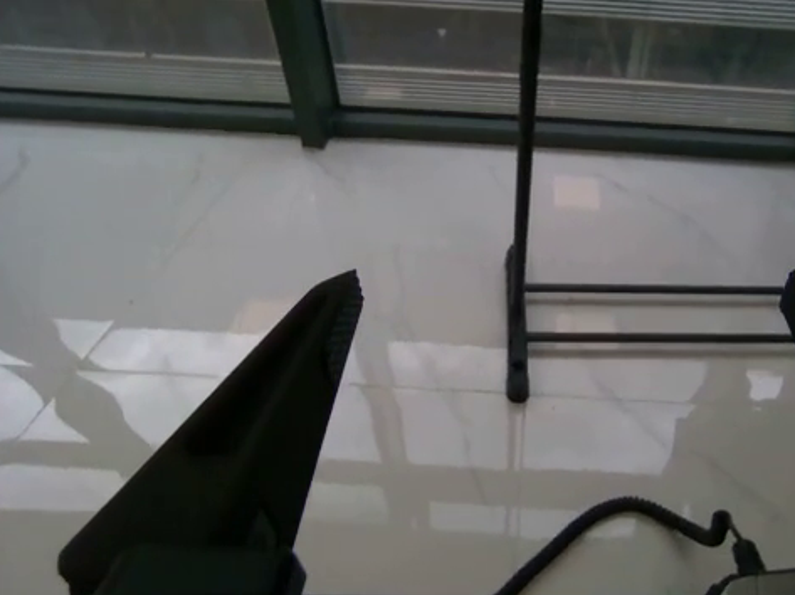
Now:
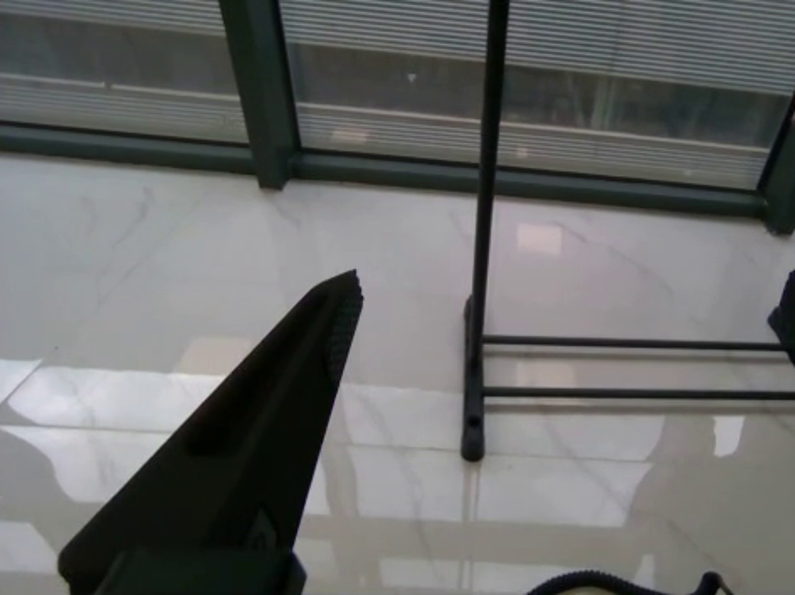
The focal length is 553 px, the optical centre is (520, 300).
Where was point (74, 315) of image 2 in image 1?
[142, 273]
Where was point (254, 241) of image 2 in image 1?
[300, 200]
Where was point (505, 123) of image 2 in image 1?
[540, 78]
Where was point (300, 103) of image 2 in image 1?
[337, 64]
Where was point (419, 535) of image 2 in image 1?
[469, 470]
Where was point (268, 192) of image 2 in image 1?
[310, 151]
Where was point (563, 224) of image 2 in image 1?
[602, 174]
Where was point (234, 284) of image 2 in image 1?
[284, 242]
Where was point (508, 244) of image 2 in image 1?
[546, 196]
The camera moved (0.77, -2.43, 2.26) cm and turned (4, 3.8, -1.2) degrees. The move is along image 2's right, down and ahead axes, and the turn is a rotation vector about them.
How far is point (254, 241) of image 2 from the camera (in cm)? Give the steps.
In image 1: (300, 200)
Lens distortion: small
Corrected for the turn = (300, 200) rotated by (-4, -3.8, 1.2) degrees = (261, 232)
Parallax in y = 232 - 241 = -9 px, too small to triangulate
Depth ~ 134.5 cm
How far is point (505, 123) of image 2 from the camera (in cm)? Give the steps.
In image 1: (540, 78)
Lens distortion: small
Corrected for the turn = (540, 78) rotated by (-4, -3.8, 1.2) degrees = (507, 122)
Parallax in x = 507 - 505 = 2 px, too small to triangulate
Depth ~ 155.3 cm
